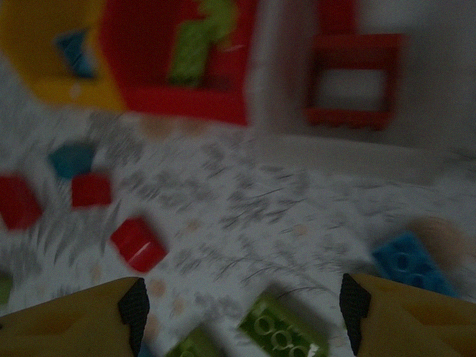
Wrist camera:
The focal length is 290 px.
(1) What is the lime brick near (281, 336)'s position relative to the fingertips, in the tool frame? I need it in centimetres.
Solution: Shift 3.1 cm to the right, 12.9 cm down and 7.7 cm forward.
